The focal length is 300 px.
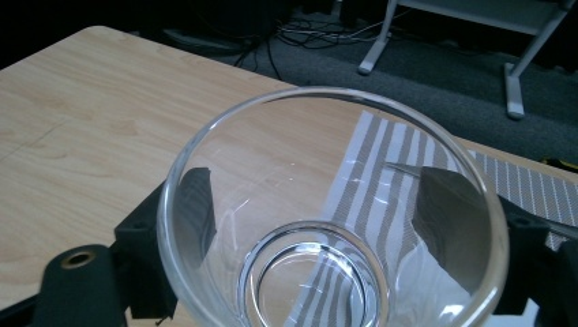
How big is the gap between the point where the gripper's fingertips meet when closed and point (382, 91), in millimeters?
1550

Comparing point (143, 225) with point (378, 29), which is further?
point (378, 29)

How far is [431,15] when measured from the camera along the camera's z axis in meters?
1.854

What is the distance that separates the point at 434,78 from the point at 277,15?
0.981 meters

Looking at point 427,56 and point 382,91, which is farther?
point 427,56

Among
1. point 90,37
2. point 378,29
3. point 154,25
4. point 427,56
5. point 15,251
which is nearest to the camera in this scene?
point 15,251

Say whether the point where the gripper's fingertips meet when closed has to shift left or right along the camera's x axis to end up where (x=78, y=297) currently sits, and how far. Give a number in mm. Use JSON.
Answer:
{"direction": "left", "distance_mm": 45}

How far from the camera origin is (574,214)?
325 mm

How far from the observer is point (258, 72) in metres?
1.580

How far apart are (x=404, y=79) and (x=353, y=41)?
1.455ft

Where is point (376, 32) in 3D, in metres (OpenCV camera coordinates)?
(0.583, -0.866, 1.946)

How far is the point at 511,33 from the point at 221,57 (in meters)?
1.726

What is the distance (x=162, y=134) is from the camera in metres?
0.364

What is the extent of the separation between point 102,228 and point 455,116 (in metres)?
1.567

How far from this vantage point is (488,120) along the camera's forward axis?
144.5cm

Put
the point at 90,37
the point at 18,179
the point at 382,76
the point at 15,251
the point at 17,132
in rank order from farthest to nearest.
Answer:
1. the point at 382,76
2. the point at 90,37
3. the point at 17,132
4. the point at 18,179
5. the point at 15,251

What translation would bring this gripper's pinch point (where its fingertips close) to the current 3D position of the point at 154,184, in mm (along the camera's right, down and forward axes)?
(-152, 16, 204)

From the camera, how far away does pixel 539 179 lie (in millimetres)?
354

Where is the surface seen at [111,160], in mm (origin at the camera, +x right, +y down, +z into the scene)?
(-201, -4, 334)

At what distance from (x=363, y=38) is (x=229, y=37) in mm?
847

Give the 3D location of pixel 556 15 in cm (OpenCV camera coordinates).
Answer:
(127.0, -69.9, 139.9)

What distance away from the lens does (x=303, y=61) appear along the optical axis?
65.77 inches

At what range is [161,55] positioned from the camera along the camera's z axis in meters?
0.472

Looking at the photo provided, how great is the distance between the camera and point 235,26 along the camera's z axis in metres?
1.574

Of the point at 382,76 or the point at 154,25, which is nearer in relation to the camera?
the point at 154,25

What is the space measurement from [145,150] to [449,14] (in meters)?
1.774

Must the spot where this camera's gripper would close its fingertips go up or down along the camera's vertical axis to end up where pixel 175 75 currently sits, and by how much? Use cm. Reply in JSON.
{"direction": "up", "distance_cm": 13.7}
